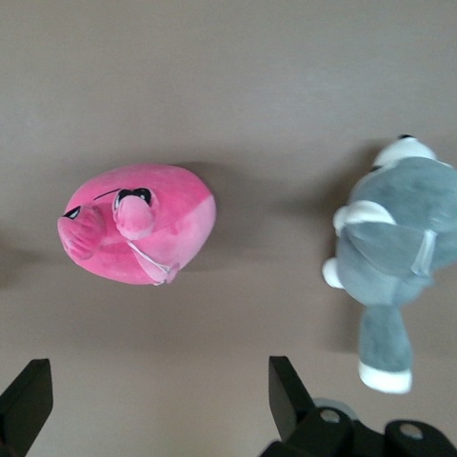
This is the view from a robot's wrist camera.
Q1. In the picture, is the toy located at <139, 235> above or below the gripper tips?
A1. above

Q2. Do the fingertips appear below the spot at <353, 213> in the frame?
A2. yes

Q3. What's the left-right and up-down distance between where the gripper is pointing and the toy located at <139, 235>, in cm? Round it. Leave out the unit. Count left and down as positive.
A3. [3, -3]

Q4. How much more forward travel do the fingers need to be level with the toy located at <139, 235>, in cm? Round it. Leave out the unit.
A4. 18

